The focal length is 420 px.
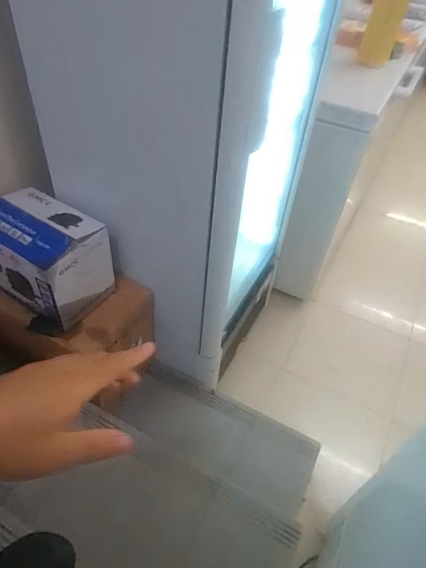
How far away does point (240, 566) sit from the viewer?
83.3 cm

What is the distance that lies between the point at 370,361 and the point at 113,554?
1.24 metres

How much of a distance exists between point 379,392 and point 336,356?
211 mm

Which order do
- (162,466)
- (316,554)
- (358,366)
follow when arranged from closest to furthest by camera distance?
(162,466) < (316,554) < (358,366)

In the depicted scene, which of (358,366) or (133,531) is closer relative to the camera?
(133,531)

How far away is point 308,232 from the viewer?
164.0 cm

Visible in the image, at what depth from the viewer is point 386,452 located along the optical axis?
4.960 feet

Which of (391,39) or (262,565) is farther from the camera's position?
(391,39)

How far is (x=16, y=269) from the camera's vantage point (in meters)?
0.94

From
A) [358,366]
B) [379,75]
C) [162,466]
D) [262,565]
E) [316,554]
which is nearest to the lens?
[262,565]

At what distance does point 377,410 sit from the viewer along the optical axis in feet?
5.31

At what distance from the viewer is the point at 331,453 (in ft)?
5.12

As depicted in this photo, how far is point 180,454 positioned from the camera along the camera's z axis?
102.1cm

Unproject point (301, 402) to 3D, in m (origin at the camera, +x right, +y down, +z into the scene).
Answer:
(0.354, 0.481, 1.728)

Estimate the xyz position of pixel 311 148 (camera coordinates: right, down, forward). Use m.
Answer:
(0.317, -0.438, 1.391)

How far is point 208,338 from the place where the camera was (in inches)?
47.50

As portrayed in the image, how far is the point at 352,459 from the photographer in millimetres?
1525

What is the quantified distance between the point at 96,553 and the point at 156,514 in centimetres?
13.8

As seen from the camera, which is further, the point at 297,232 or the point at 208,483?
the point at 297,232

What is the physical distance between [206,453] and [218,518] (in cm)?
18.5

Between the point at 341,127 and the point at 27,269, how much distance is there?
1010 millimetres

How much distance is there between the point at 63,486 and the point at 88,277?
47.6 cm

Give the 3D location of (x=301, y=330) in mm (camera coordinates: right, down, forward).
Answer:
(383, 206, 1868)
